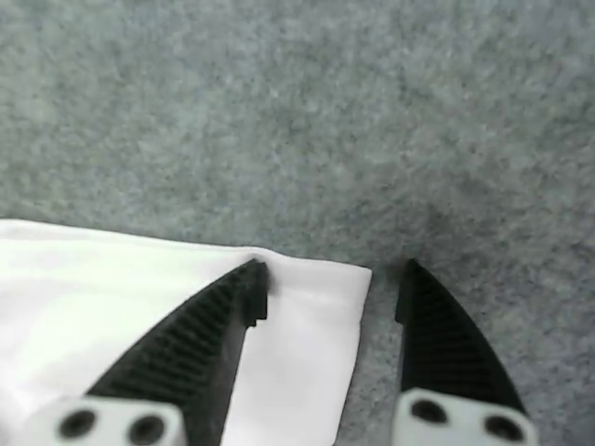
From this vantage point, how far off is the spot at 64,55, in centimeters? 9.8
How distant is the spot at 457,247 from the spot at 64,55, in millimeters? 109
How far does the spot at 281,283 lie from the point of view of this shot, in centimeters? 12.3
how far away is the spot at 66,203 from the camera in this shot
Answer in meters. 0.114
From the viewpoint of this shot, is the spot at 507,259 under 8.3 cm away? no
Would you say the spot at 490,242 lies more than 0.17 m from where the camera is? no
